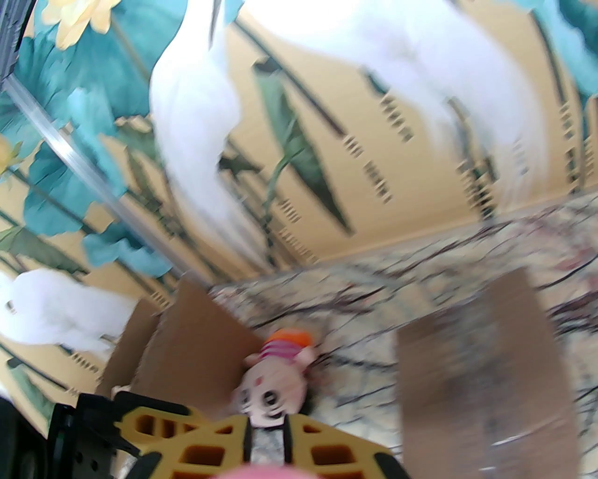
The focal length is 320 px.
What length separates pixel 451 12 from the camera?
0.821 ft

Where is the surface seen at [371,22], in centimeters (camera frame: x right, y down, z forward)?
(13.3, -28.4, 31.0)

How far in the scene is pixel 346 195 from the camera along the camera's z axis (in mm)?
536

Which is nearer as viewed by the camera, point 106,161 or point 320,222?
point 320,222

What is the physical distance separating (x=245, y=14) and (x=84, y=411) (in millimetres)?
477

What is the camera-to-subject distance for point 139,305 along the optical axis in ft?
1.67

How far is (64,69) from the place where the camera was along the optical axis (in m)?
0.51

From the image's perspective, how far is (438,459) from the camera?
13.8cm

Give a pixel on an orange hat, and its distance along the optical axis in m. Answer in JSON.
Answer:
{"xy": [291, 337], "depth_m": 0.465}

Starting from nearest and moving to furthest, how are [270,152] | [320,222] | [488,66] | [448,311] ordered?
[448,311], [488,66], [270,152], [320,222]

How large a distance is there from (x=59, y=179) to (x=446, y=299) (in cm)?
91.1

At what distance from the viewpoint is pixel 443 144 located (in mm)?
396

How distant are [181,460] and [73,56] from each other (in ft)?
2.43

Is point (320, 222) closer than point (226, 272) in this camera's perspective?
Yes

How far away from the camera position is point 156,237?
855mm

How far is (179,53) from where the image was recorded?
1.419 feet

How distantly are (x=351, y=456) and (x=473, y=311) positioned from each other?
0.624ft

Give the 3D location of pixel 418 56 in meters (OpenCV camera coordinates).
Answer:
(0.197, -0.245, 0.319)
